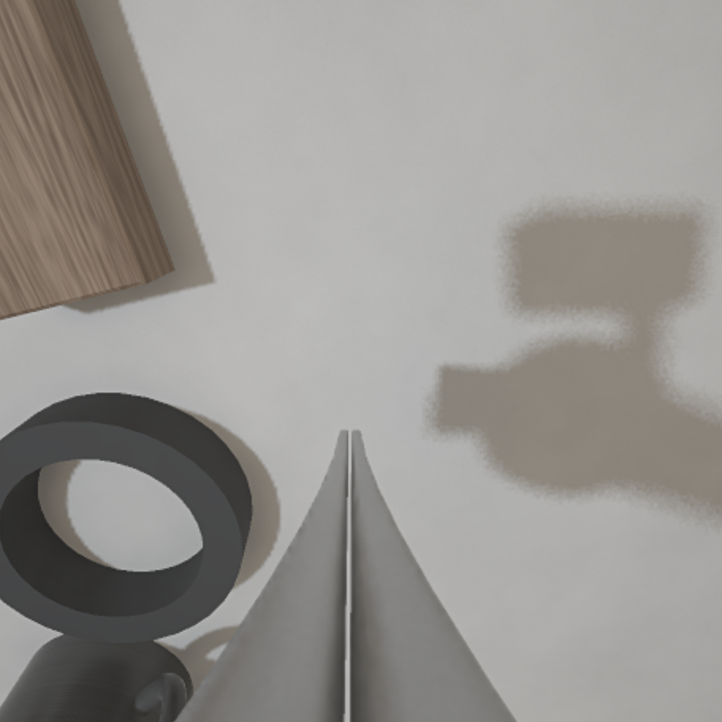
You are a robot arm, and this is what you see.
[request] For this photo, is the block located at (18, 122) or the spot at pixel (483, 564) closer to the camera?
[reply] the block located at (18, 122)
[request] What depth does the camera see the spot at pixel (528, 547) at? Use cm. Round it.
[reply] Close to 21cm.
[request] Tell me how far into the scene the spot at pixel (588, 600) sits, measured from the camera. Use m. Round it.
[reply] Around 0.23m.
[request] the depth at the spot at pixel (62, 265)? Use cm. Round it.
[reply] Its depth is about 13cm.
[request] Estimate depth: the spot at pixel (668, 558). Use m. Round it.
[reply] It's 0.22m away.
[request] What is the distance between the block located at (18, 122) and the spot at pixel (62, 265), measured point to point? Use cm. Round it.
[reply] Approximately 4cm.
